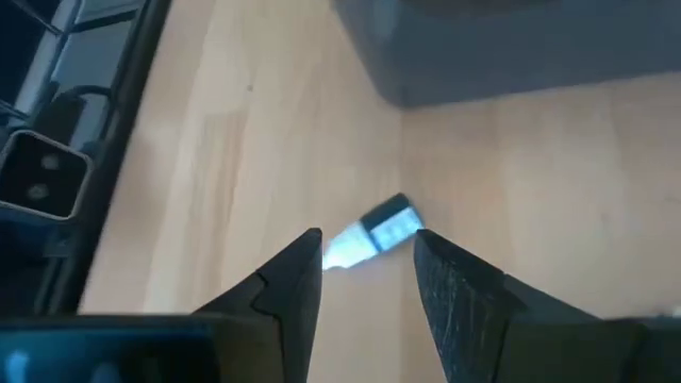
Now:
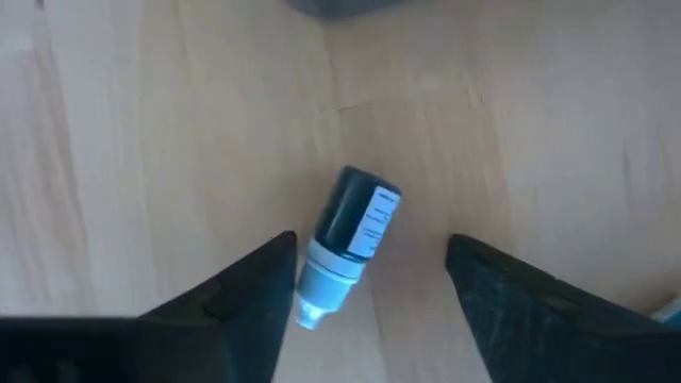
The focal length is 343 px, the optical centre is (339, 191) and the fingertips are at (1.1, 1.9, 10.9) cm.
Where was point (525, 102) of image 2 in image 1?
[530, 171]
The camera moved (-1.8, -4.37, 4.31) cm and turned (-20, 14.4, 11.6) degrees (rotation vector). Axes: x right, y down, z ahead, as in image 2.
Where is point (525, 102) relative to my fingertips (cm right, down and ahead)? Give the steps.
Same point in image 1: (530, 171)
Lens distortion: small
Corrected for the turn = (530, 171) rotated by (20, -14.4, -11.6) degrees = (422, 21)
Shift in x = 422 - 525 = -103 px
Pixels from centre = 422 - 339 = 83 px
Depth = (focal length · move right - pixels from centre · move ahead) / shift = (343 · (-1.8) - 83 · 4.31) / (-103) = (-617.4 - 357.73) / (-103) = -975.13 / (-103) = 9.5 cm
Right of the camera = (x - centre x) · depth / focal length = (525 - 339) · 9.5 / 343 = 5.2 cm
Down from the camera = (y - centre y) · depth / focal length = (102 - 191) · 9.5 / 343 = -2.5 cm
Offset = (right, down, depth) - fingertips = (5.2, -2.5, 9.5) - (1.1, 1.9, 10.9) = (4.1, -4.4, -1.4) cm
Would the fingertips close on that exact spot? no
